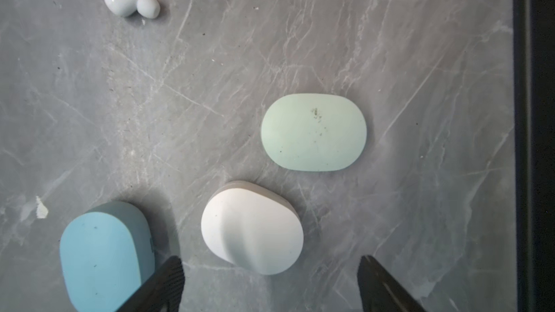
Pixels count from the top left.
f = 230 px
Is the blue lid less than 20 centimetres away from the gripper tips or not?
A) Yes
B) No
Answer: A)
